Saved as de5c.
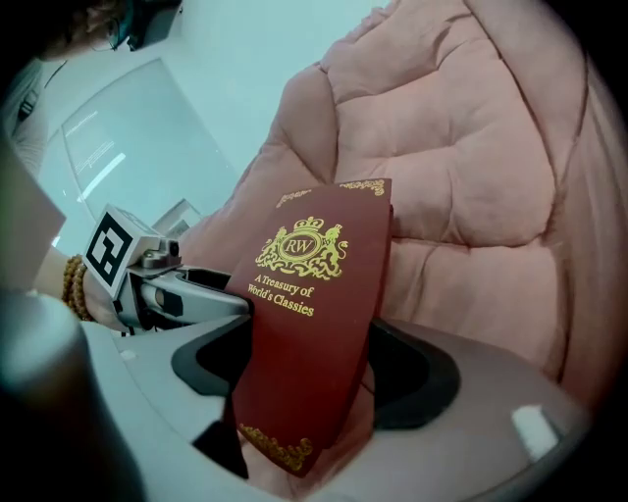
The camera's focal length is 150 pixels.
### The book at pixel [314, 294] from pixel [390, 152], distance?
274 mm.

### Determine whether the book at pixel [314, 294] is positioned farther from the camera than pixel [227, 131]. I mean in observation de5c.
No.

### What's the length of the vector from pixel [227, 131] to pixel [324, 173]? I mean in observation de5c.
1265 mm.

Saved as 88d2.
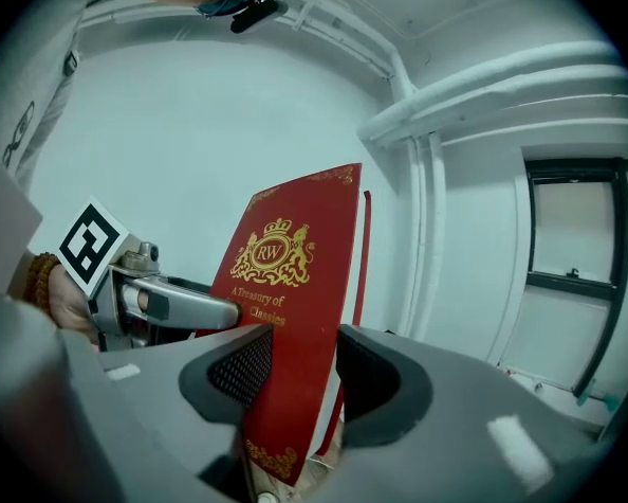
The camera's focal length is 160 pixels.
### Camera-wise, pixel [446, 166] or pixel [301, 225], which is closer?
Pixel [301, 225].

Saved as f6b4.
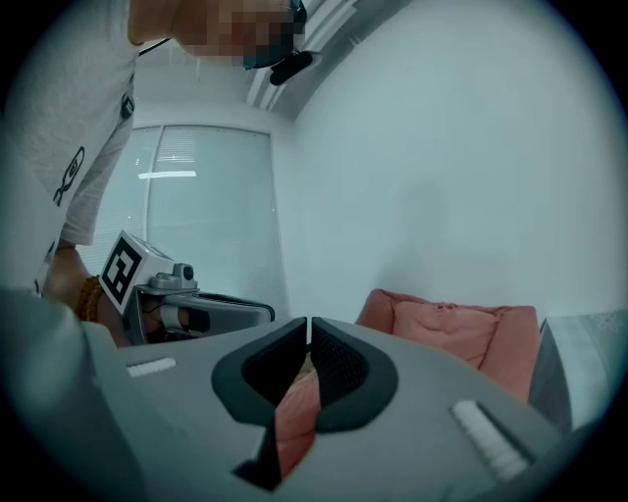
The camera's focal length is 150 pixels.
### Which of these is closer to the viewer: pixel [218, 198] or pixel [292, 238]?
Pixel [218, 198].

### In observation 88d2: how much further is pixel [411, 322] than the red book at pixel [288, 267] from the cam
1109 mm.

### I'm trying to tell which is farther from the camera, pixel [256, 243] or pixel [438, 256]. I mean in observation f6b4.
Pixel [256, 243].

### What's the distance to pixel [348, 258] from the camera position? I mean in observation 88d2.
110 mm.

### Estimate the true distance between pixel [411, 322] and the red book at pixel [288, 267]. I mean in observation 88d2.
1550 mm.

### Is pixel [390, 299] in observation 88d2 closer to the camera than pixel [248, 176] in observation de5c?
No.

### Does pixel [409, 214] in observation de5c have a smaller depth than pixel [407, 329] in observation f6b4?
Yes.

